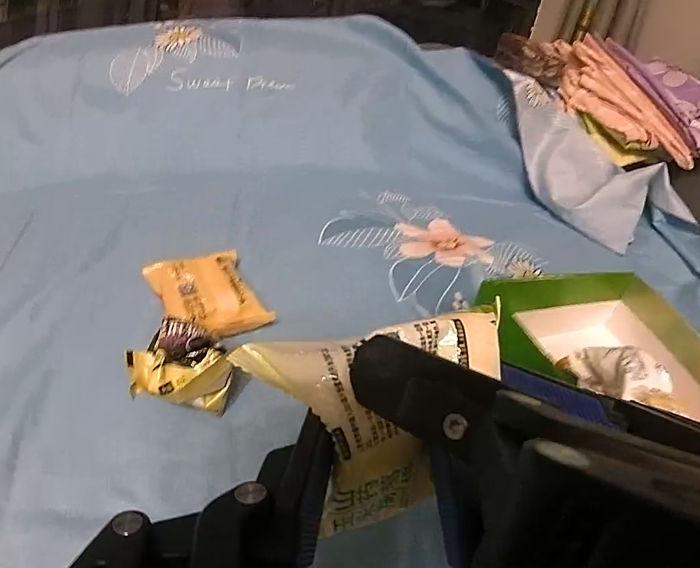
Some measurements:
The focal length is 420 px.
Checking: how far is the point at (x=179, y=161) from my camera right now?
[A] 878 mm
[B] 1550 mm
[C] 498 mm
C
Compare the depth of the point at (x=354, y=383) and the point at (x=360, y=62). Which is farther?
[A] the point at (x=354, y=383)
[B] the point at (x=360, y=62)
B
Straight-line distance, the point at (x=179, y=161) to the point at (x=254, y=109)?
[A] 121 mm
[B] 182 mm
A
